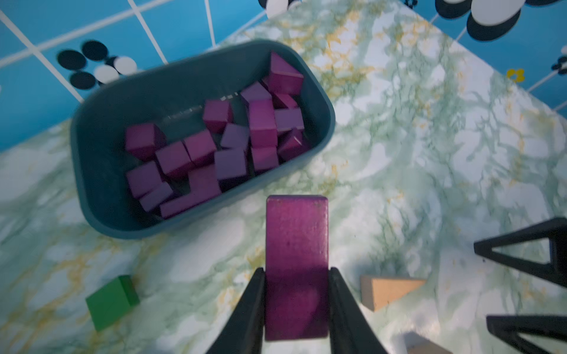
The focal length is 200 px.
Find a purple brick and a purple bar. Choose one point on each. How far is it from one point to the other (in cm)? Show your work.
Purple brick: at (296, 298), depth ≈ 8.7 cm
Purple bar: at (144, 177), depth ≈ 20.7 cm
Offset across the image ≈ 16.3 cm
Depth offset = 20.7 - 8.7 = 12.0 cm
Distance = sqrt(offset across the image^2 + depth offset^2) = sqrt(16.3^2 + 12.0^2) = 20.2 cm
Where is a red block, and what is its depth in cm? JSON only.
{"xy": [174, 160], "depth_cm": 21.7}
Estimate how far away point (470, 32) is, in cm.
42.3
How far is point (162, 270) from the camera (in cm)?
20.5
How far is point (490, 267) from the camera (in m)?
0.237
